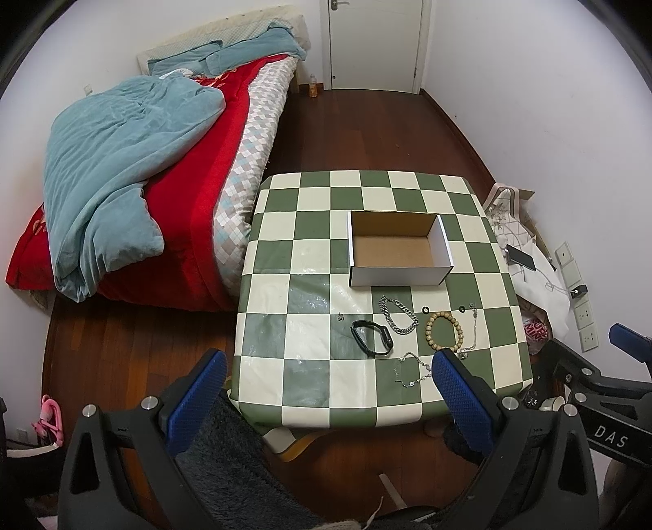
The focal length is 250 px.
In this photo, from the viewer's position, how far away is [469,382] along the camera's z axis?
78mm

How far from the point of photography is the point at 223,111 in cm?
76.9

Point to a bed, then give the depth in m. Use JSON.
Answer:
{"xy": [135, 171], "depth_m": 0.475}

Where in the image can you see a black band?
(371, 336)

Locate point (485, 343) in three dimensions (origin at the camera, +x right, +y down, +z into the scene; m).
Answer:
(0.301, 0.129, 0.400)

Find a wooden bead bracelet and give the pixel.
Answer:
(445, 330)

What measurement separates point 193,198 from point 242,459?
556 mm

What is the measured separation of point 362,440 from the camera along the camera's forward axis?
70.0 cm

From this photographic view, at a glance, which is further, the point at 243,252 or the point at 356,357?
the point at 243,252

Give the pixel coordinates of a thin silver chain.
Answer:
[412, 371]

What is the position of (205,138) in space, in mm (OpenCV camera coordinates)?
(-410, -460, 670)

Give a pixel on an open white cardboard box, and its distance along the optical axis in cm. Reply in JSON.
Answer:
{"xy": [397, 253], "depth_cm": 49.6}

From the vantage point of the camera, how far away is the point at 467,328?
0.417 metres

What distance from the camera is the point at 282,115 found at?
167.3 centimetres

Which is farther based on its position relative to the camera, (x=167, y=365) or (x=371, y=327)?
(x=167, y=365)

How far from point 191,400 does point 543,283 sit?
1.051 metres

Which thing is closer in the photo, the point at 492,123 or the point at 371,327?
the point at 371,327

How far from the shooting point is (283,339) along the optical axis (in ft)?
1.382

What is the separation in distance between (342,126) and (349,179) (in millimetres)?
1239

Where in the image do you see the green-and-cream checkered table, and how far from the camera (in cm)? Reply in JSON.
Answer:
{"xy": [285, 317], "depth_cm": 44.1}

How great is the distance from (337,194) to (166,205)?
0.432 metres

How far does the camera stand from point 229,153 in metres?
0.635

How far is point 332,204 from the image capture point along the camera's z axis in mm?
565
